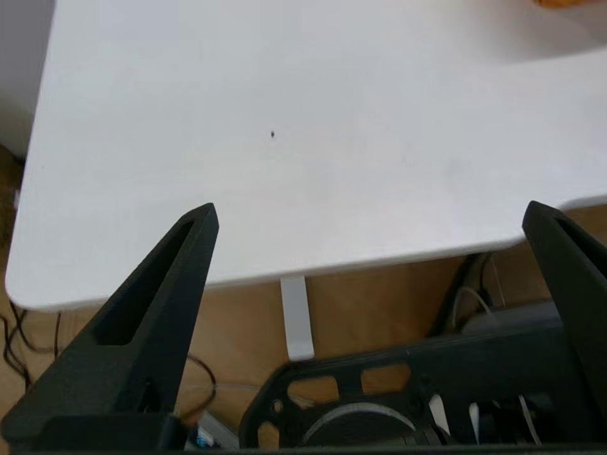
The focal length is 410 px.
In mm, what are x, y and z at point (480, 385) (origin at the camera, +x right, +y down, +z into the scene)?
(120, 108, 264)

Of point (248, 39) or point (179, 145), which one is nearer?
point (179, 145)

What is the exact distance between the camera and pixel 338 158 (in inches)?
13.44

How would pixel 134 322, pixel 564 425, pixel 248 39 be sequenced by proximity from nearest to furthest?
pixel 134 322 < pixel 564 425 < pixel 248 39

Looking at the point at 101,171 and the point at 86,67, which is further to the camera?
the point at 86,67

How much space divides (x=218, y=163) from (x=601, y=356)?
1.036ft

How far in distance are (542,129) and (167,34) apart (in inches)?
14.21

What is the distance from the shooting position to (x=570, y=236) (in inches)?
3.87

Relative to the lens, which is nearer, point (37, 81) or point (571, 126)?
point (571, 126)

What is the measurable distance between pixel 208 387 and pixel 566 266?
90.3cm

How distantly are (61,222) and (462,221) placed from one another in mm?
323

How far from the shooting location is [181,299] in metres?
0.095

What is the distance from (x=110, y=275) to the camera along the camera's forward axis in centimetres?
33.0

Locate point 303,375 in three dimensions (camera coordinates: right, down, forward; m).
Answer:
(0.001, 0.101, 0.278)

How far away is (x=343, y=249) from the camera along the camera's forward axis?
1.023 ft

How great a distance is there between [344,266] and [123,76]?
0.914ft

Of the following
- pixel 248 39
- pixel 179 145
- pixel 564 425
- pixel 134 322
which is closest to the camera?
pixel 134 322

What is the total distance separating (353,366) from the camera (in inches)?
10.89

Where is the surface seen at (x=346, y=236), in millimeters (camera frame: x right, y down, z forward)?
(34, 7, 315)

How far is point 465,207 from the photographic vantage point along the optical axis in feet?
1.020

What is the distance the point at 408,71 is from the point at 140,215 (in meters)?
0.264

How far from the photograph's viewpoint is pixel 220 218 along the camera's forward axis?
0.335m

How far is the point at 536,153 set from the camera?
0.320 m
